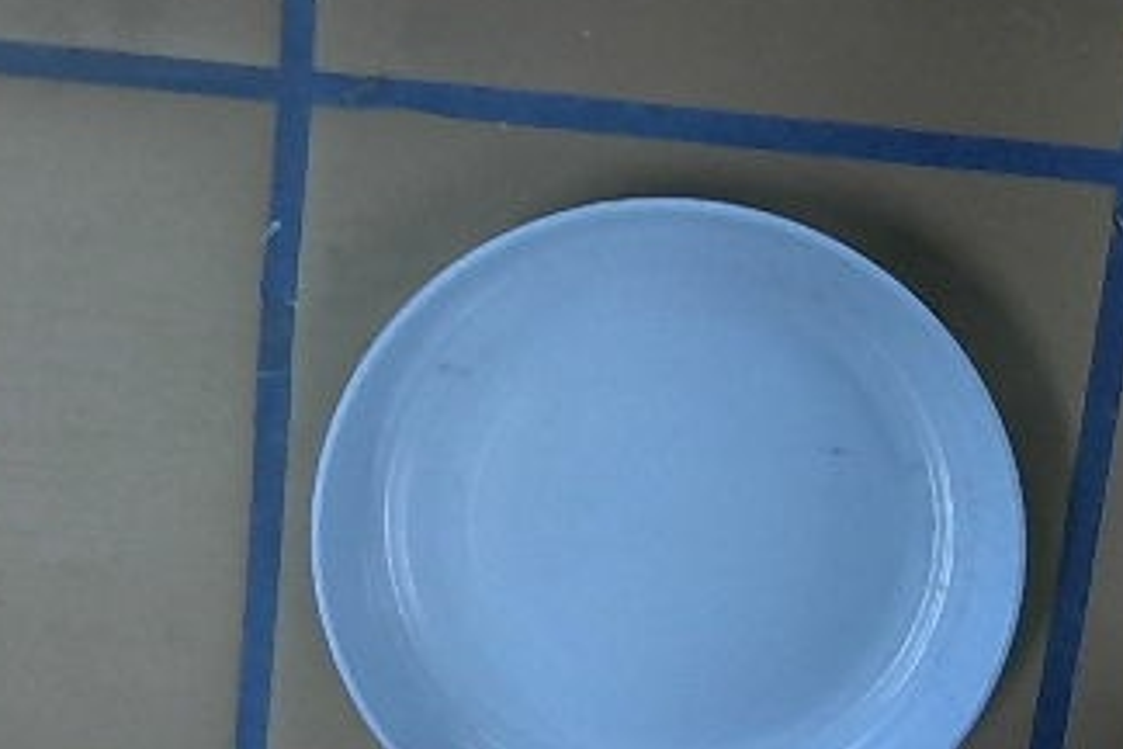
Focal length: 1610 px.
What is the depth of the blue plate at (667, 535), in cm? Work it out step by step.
Physical size: about 20.1 cm
Opposite edges: (317, 542), (1020, 542)
Size in the image = 1020 - 317 = 703 px
Depth = focal length * physical size / size in the image = 1610 * 20.1 / 703 = 46.0 cm
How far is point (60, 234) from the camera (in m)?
0.472
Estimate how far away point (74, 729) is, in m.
0.500
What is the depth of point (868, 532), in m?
0.474
